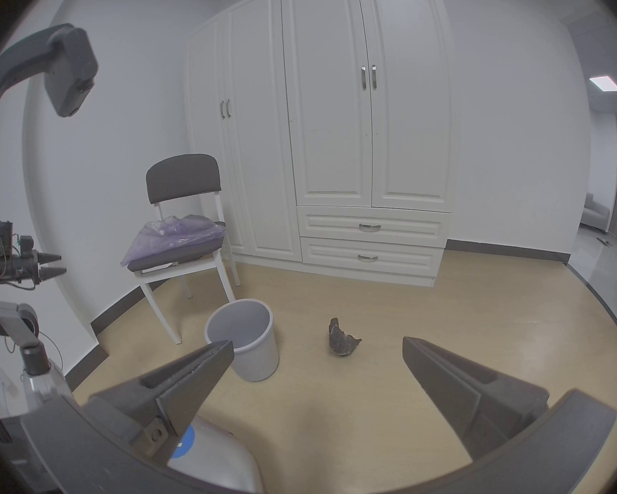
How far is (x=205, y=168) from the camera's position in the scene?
81.4 centimetres

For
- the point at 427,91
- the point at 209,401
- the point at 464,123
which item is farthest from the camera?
the point at 464,123

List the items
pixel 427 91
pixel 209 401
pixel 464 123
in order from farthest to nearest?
pixel 464 123 > pixel 427 91 > pixel 209 401

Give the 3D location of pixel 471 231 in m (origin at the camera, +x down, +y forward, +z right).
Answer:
(-0.125, 1.155, 1.275)

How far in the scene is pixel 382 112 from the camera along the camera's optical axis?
25.99 inches

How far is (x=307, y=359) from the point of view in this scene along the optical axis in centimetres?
64.9

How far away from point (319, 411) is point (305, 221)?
0.868 metres

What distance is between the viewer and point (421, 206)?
2.524ft

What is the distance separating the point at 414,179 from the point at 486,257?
1.096 metres

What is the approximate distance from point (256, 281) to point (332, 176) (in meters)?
0.780

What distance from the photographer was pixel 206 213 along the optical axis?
1297 mm

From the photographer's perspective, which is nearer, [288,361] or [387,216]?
[288,361]

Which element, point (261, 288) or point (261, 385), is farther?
point (261, 288)

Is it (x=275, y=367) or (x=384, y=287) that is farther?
(x=384, y=287)

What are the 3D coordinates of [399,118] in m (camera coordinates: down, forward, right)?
(-0.550, 0.645, 0.384)

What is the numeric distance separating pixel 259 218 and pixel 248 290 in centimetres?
44.3

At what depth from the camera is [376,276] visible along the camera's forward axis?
102.7 centimetres

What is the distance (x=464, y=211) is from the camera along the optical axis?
112.2cm

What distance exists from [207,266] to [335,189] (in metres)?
0.672

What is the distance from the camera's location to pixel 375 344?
673 millimetres

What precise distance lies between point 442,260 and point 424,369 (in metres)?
1.437

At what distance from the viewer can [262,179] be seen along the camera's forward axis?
1010mm

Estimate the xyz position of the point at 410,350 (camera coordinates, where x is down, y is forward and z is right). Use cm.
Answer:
(5.2, 7.9, 5.2)
